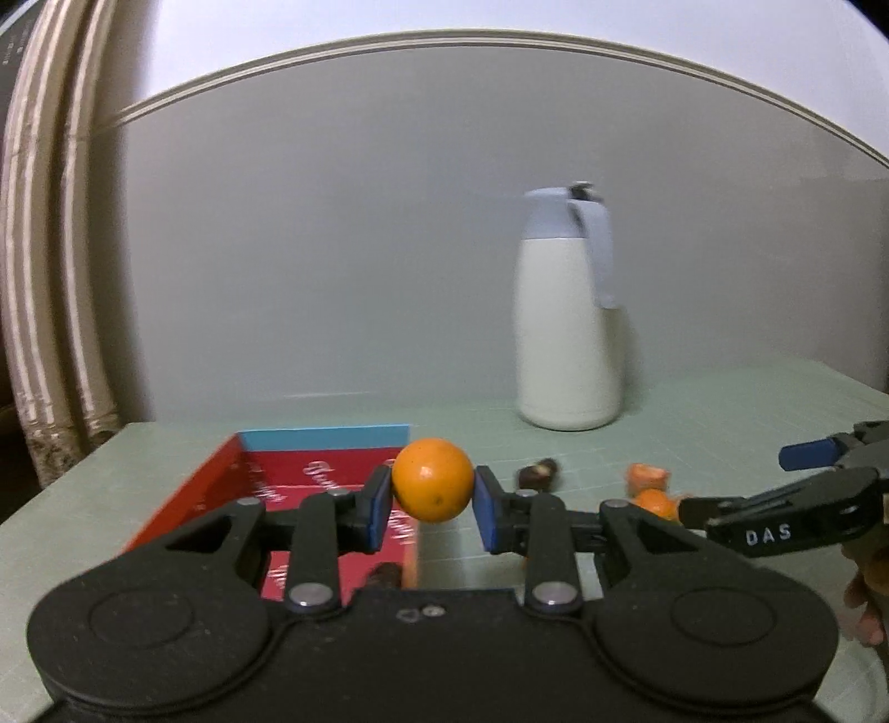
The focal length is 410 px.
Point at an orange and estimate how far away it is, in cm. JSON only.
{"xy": [433, 475], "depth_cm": 13.8}
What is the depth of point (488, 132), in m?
0.502
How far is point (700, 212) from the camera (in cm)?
52.7
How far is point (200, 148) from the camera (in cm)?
49.1
